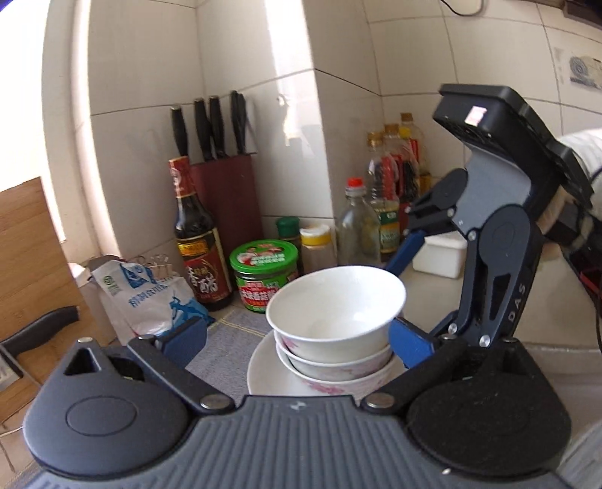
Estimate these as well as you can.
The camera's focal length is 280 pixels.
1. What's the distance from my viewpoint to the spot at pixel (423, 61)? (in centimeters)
Around 60.1 cm.
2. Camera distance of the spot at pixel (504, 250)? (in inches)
It's roughly 5.0 in from the lens.
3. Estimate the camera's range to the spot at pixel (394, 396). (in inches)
I'd estimate 2.4 in.
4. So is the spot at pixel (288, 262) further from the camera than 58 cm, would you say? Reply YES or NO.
NO
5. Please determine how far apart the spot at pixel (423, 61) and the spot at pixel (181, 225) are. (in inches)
It's about 29.7 in.
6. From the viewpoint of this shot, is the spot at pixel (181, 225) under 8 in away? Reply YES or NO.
NO
